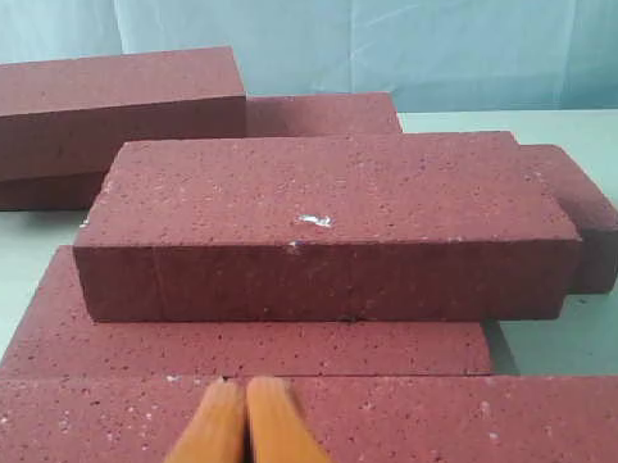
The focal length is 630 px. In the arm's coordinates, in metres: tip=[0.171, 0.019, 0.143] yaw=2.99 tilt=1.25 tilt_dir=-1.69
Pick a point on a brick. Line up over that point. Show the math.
Brick: pixel (4, 122)
Where the gripper would land: below the image
Error right in the image ≈ -0.174 m
Error up in the image ≈ 0.325 m
Image right, in the arm's axes = (cos(yaw), sin(yaw)) = (cos(2.99), sin(2.99)) = (-0.989, 0.151)
Image up, in the arm's axes = (-sin(yaw), cos(yaw)) = (-0.151, -0.989)
Move = error right × image right + error up × image up = -0.174 × (-0.989, 0.151) + 0.325 × (-0.151, -0.989) = (0.123, -0.348) m
New position = tip + move = (0.171, 0.019) + (0.123, -0.348) = (0.294, -0.329) m
Distance to move = √(0.123² + (-0.348)²) = 0.369 m
Lined up before the move (within 0.02 m)? 0.369 ≥ 0.02, so no
